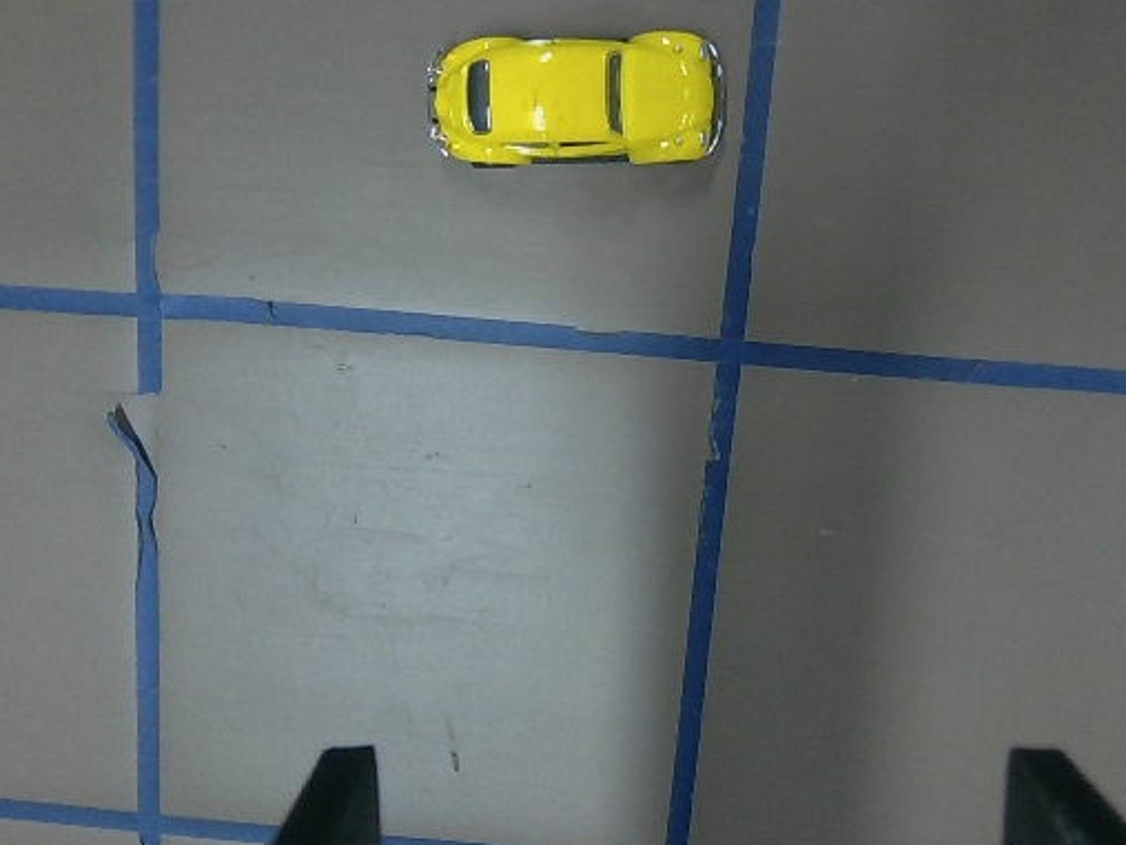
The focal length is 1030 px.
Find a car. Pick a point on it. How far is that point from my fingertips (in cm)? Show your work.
Where the fingertips would meet: pixel (683, 771), depth ≈ 16.0 cm
Car: pixel (517, 100), depth ≈ 37.4 cm
Ahead = object depth - fingertip depth = 37.4 - 16.0 = 21.4 cm
Right of the fingertips ≈ -4.5 cm
Down from the fingertips ≈ -16.7 cm
Straight-line distance = √(ahead² + right² + down²) = √(21.4² + (-4.5)² + (-16.7)²) = 27.5 cm
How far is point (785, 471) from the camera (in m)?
0.433
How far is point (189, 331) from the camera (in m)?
0.427
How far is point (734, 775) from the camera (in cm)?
46.0
